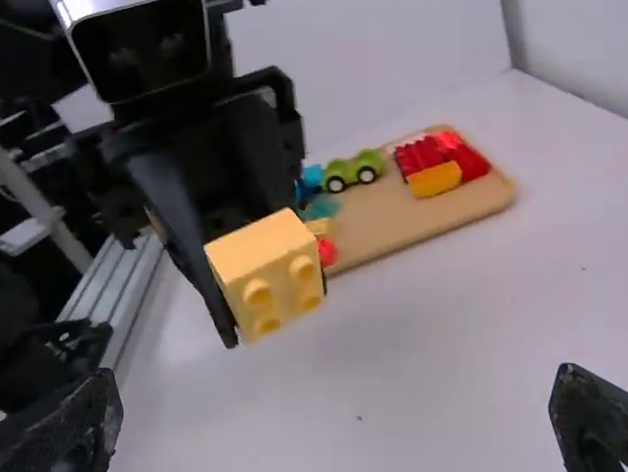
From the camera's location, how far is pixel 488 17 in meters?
0.738

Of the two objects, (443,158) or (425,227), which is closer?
(425,227)

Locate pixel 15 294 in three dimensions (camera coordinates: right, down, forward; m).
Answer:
(-0.265, 0.052, 0.404)

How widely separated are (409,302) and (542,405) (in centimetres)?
15.4

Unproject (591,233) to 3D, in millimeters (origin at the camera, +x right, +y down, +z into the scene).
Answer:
(261, -3, 404)

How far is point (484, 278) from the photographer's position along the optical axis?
41.4cm

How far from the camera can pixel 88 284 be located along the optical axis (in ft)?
2.211

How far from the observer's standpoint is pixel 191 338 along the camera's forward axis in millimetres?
524

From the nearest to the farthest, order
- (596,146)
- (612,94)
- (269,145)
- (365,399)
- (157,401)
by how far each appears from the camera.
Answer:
(269,145), (365,399), (157,401), (596,146), (612,94)

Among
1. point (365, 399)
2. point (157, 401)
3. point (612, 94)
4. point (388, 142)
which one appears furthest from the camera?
point (388, 142)

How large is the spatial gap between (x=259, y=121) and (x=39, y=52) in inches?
4.91

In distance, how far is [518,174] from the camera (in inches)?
20.58

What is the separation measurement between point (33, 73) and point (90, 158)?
8.2 centimetres

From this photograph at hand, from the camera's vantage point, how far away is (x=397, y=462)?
31.2cm

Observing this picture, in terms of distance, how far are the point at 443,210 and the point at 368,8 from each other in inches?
15.74

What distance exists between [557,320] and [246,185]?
281 millimetres

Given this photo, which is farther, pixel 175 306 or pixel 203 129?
pixel 175 306

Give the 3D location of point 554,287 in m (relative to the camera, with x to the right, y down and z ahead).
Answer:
(0.208, 0.044, 0.373)

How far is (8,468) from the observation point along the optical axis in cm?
6.7

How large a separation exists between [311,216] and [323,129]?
0.850 feet

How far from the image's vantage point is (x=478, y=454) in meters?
0.293

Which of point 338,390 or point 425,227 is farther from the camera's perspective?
point 425,227

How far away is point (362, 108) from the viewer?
0.805m
